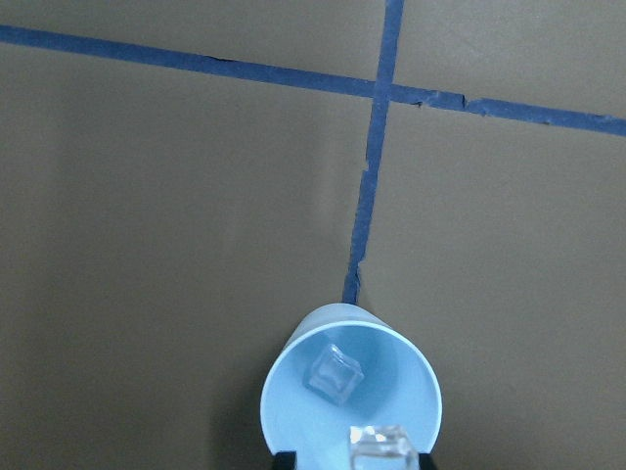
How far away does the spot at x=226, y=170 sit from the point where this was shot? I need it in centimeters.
26.6

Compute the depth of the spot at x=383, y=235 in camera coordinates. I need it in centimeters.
26.9

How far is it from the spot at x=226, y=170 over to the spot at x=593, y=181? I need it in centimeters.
21.7

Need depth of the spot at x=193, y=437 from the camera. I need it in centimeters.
27.7

